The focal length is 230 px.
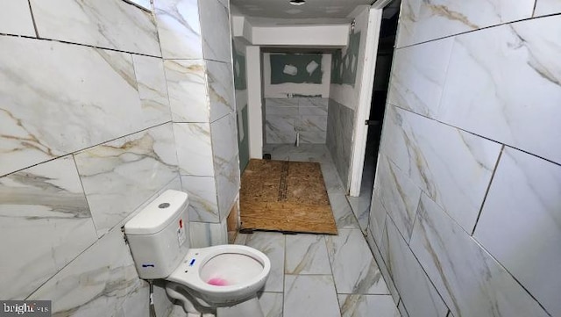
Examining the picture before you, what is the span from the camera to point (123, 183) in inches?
40.5

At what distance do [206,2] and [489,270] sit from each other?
180 centimetres

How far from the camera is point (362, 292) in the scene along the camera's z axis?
159cm

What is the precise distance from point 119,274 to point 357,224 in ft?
6.45

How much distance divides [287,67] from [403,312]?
414 centimetres

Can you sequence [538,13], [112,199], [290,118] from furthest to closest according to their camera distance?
[290,118]
[112,199]
[538,13]

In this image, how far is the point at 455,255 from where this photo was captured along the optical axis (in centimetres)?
98

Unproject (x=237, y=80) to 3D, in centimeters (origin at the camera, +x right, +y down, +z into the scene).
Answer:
(-54, -98, 289)

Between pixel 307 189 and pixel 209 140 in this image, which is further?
pixel 307 189

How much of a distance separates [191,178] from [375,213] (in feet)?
4.78

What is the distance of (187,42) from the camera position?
1.26 metres

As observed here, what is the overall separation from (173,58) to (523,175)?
1.60 m

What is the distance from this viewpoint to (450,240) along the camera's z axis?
3.33 feet

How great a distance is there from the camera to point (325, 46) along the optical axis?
10.7 ft

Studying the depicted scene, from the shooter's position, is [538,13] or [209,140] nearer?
[538,13]

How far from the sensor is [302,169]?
3498 mm

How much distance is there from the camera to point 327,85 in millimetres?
4555

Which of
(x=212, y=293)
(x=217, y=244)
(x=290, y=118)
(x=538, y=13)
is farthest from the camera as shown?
(x=290, y=118)

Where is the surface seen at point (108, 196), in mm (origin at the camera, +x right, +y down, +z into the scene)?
(-710, 155, 946)

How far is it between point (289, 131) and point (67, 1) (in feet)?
13.8

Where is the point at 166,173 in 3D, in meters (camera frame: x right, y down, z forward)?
(-0.68, 0.09, 1.37)

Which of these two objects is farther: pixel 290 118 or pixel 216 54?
pixel 290 118

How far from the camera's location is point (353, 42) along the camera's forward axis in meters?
2.73
